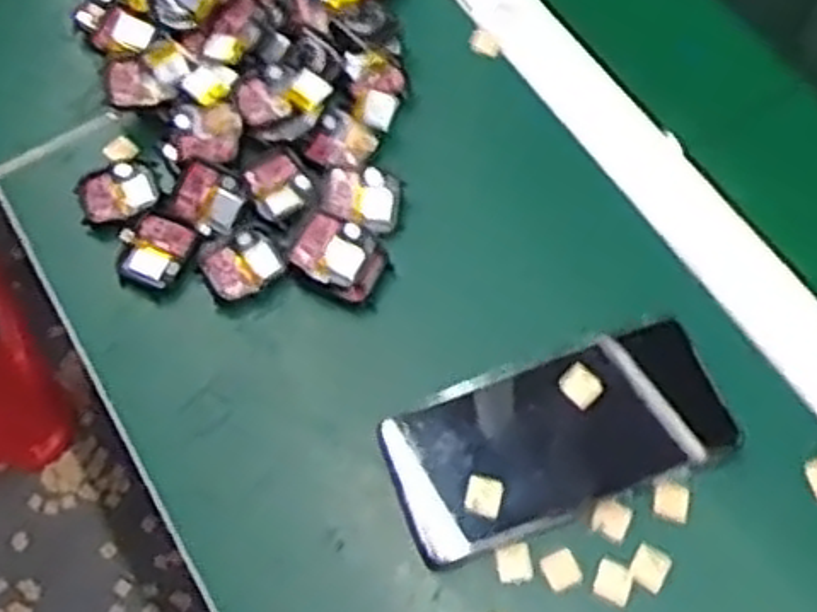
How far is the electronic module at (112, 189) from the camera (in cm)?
59.9
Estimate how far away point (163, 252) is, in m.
0.572
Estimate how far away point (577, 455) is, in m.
0.508
